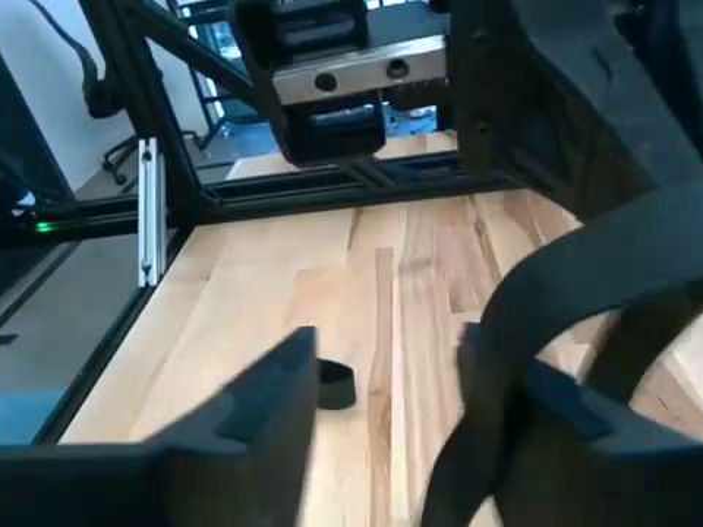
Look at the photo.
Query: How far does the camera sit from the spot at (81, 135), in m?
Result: Around 2.612 m
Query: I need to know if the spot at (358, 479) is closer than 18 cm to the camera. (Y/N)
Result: N
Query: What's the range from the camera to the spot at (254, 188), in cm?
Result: Around 55.6 cm
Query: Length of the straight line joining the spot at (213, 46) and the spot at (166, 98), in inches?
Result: Around 3.0 in
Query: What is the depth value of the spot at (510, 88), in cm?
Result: Around 11.5 cm
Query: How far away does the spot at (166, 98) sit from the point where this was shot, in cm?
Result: Around 47.4 cm
